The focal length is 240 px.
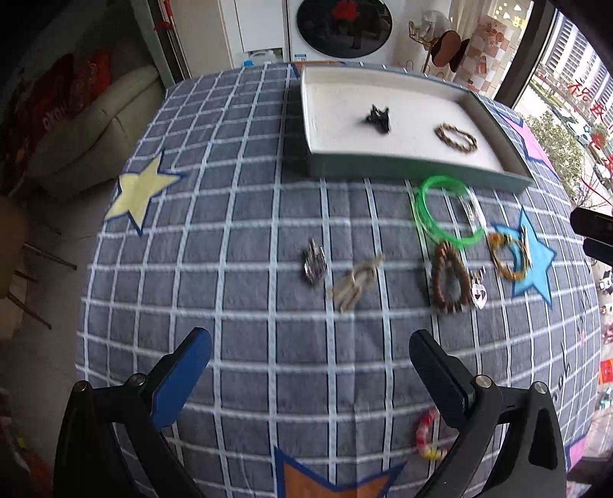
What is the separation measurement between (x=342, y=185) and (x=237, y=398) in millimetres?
204

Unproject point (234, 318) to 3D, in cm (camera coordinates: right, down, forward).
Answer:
(-5.7, 4.4, 17.2)

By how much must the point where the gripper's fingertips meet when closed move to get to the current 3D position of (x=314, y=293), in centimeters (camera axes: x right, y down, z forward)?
(0.5, -1.1, 4.8)

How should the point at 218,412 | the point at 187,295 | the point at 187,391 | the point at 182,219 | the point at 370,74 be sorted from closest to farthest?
the point at 187,391 < the point at 218,412 < the point at 187,295 < the point at 182,219 < the point at 370,74

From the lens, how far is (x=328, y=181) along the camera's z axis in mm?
215

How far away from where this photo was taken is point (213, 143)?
0.795ft

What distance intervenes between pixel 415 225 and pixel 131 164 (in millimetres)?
360

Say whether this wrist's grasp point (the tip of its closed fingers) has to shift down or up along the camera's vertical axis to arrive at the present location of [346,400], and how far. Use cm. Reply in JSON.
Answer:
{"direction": "down", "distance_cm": 6.6}

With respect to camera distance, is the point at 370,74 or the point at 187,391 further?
the point at 370,74

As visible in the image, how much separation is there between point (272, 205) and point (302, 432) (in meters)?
0.190

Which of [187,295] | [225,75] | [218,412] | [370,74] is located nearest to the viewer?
[218,412]

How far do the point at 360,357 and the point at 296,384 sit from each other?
1.98 inches

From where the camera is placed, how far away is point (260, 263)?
0.616 feet

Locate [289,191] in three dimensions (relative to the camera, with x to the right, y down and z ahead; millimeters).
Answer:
(-18, -65, 212)

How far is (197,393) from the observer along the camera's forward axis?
0.150m

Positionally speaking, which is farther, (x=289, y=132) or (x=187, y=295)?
(x=289, y=132)

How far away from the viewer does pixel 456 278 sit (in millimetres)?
180

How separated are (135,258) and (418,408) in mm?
288

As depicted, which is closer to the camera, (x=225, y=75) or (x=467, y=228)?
(x=467, y=228)

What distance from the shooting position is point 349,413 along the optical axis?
14.5 centimetres

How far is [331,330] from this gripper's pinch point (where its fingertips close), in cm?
4.4

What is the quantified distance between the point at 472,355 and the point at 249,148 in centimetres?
30.3

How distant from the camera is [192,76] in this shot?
739 millimetres

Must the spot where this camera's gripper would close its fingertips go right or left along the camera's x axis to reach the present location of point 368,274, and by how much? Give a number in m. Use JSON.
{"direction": "right", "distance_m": 0.047}

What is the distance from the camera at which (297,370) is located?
0.158m

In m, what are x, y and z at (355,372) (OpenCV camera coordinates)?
(0.034, 0.081, 0.157)
